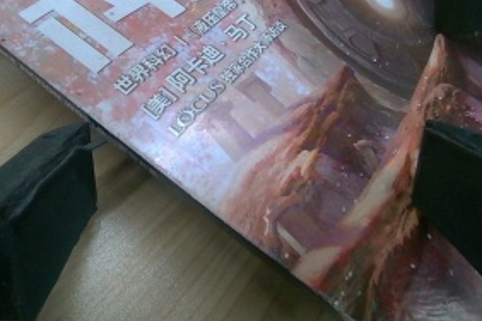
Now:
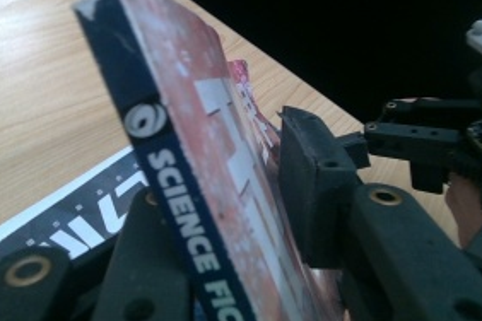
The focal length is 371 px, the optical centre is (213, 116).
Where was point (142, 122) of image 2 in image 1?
moved
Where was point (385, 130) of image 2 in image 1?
moved
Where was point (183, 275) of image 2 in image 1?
on the gripper
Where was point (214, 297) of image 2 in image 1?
moved
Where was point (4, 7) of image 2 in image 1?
out of view
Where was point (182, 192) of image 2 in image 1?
moved
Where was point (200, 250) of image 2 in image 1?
moved
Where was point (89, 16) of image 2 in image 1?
moved
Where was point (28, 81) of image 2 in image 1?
out of view
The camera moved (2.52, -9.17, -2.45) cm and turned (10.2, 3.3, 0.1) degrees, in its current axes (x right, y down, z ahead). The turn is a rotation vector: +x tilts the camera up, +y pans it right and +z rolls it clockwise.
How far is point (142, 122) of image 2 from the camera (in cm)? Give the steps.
Same point in image 1: it moved, so can't triangulate
Depth ≈ 5.2 cm
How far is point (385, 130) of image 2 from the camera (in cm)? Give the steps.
Same point in image 1: it moved, so can't triangulate
Depth ≈ 21.3 cm
